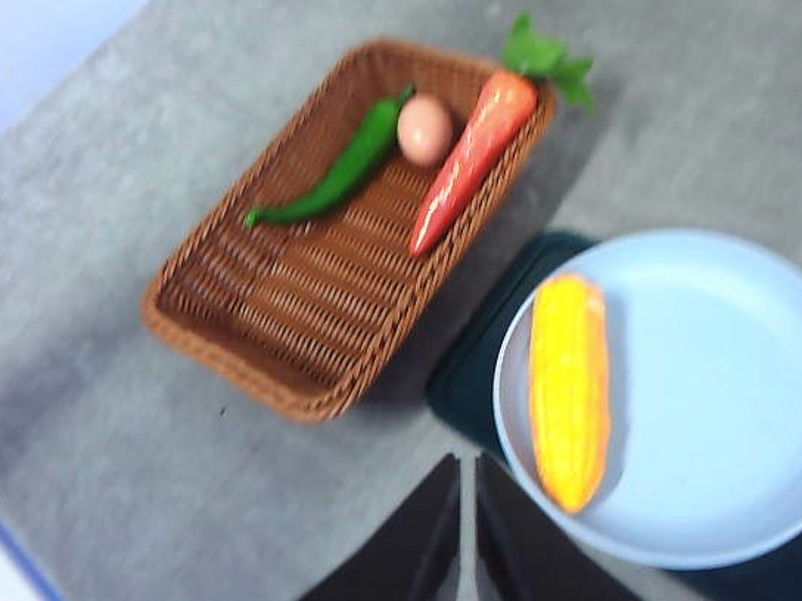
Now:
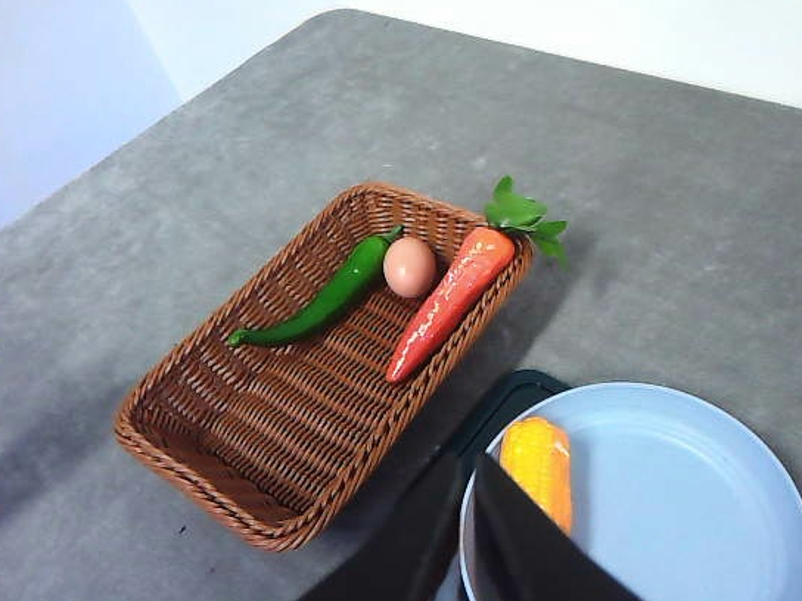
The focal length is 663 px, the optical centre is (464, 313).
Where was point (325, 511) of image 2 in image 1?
[358, 381]
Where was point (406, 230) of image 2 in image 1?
[418, 90]
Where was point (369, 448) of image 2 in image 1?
[397, 319]
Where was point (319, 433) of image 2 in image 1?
[346, 310]
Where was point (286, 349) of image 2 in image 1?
[305, 229]
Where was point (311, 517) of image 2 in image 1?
[346, 387]
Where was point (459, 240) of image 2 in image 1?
[475, 95]
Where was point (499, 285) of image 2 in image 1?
[521, 139]
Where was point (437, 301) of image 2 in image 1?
[456, 163]
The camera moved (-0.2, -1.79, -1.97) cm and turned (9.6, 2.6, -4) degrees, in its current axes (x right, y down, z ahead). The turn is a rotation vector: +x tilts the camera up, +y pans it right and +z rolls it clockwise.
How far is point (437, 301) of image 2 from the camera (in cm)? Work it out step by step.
In image 1: (456, 163)
Lens distortion: small
With the camera's turn undone = (456, 163) rotated by (-9.6, -2.6, 4) degrees = (433, 275)
Parallax in y = 275 − 301 = -26 px
Pixels from centre = 275 − 313 = -38 px
Depth = (focal length × move down − pixels from centre × move ahead) ÷ parallax = (663 × (-1.79) − (-38) × (-1.97)) ÷ (-26) = (-1186.77 − 74.86) ÷ (-26) = -1261.63 ÷ (-26) = 48.5 cm
